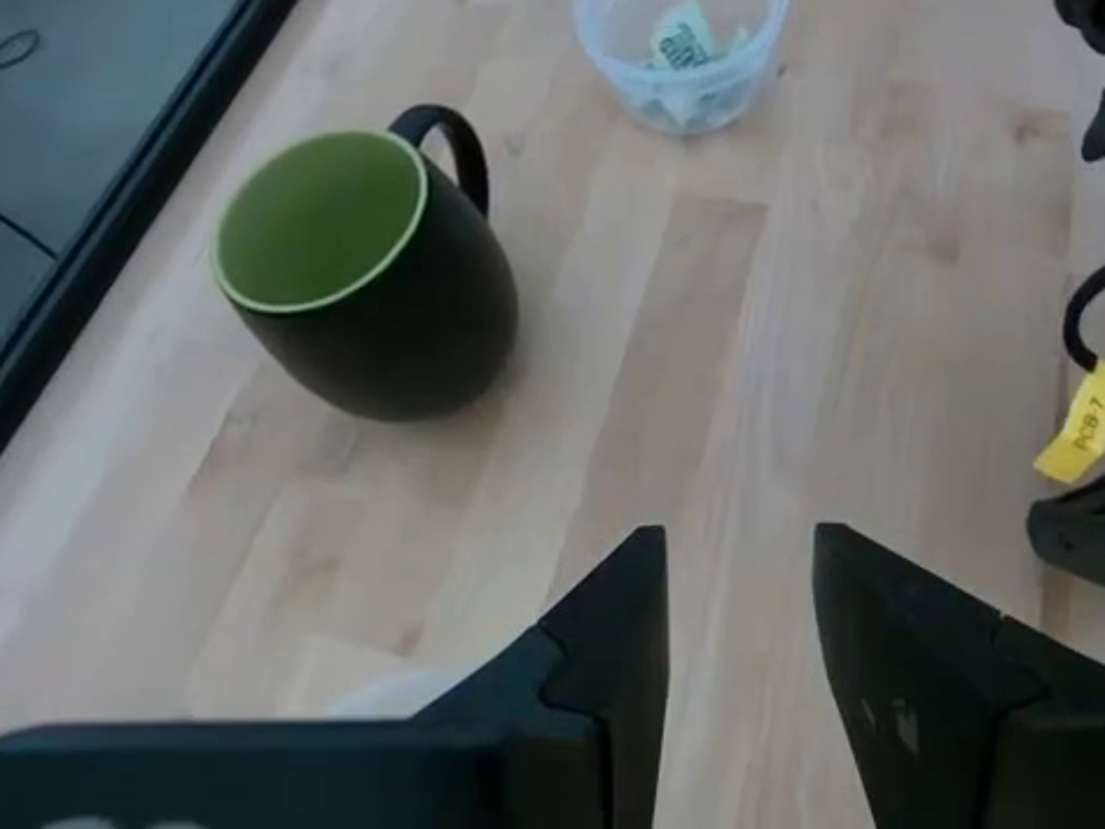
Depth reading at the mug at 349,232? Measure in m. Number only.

0.304

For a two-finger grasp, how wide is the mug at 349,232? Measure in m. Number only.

0.094

